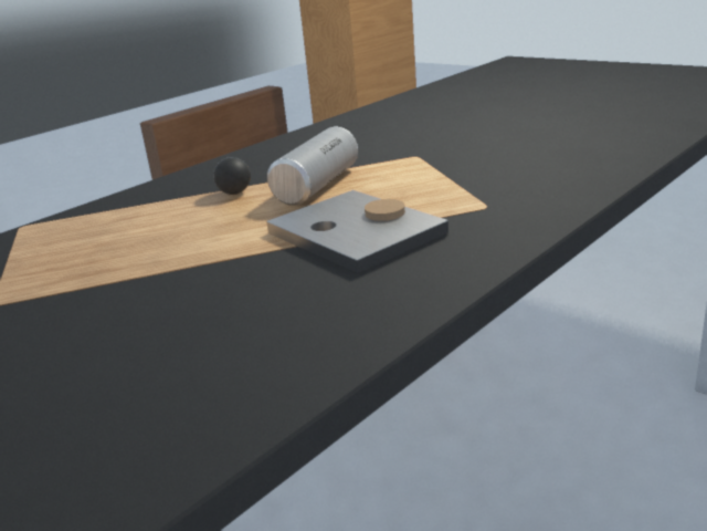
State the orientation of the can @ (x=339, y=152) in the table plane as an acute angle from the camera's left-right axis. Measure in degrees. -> ~66°
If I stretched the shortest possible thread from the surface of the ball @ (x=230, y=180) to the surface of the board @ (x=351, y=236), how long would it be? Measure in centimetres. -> ~11 cm
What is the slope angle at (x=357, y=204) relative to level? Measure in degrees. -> ~0°
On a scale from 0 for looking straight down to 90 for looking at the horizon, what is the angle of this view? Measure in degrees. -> ~65°
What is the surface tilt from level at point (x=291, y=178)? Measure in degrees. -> ~90°
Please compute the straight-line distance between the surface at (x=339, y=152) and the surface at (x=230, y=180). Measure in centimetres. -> ~13 cm
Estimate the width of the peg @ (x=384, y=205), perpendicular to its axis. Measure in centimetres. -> ~4 cm
